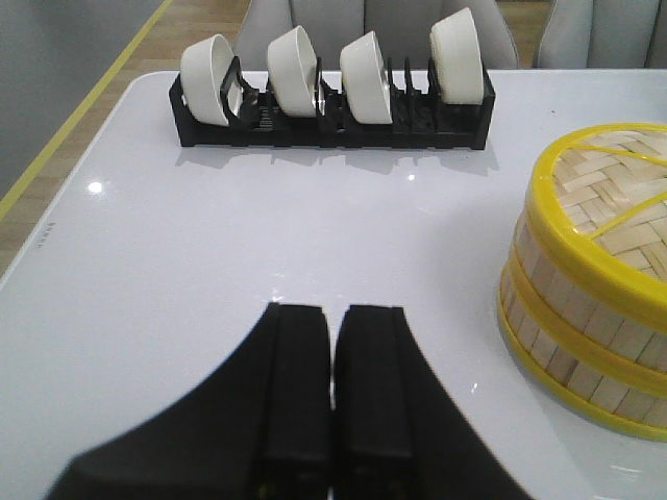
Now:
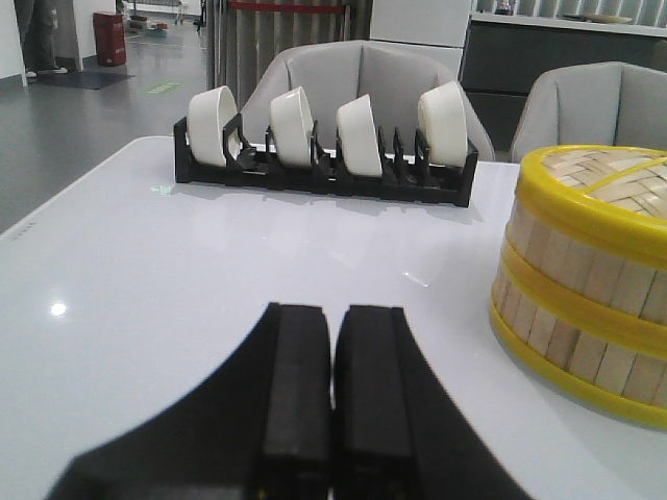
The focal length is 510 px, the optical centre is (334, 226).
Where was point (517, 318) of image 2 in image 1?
[521, 329]
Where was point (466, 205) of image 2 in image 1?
[482, 148]
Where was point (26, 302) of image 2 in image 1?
[63, 330]
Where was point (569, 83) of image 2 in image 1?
out of view
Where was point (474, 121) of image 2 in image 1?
[496, 19]
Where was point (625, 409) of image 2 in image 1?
[616, 424]
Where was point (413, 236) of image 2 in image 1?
[425, 200]
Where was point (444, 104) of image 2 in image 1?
[457, 41]
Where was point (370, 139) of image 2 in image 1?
[377, 87]
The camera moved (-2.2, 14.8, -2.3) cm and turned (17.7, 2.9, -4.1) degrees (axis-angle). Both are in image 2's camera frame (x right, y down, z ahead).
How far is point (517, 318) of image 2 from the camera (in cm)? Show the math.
Match in image 1: (521, 329)
Lens distortion: small
Without the rotation = (521, 329) rotated by (-17.7, -2.9, 4.1) degrees = (499, 521)
Shift in y = 521 - 318 = 203 px
Pixels from centre = 521 - 226 = 295 px
Depth = (focal length × move down - pixels from centre × move ahead) / shift = (510 × 14.8 - 295 × (-2.3)) / 203 = (7548 - (-678.5)) / 203 = 8226.5 / 203 = 40.5 cm
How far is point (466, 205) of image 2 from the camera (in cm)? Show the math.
Match in image 1: (482, 148)
Lens distortion: small
Without the rotation = (482, 148) rotated by (-17.7, -2.9, 4.1) degrees = (454, 317)
Shift in y = 317 - 205 = 112 px
Pixels from centre = 317 - 226 = 91 px
Depth = (focal length × move down - pixels from centre × move ahead) / shift = (510 × 14.8 - 91 × (-2.3)) / 112 = (7548 - (-209.3)) / 112 = 7757.3 / 112 = 69.3 cm
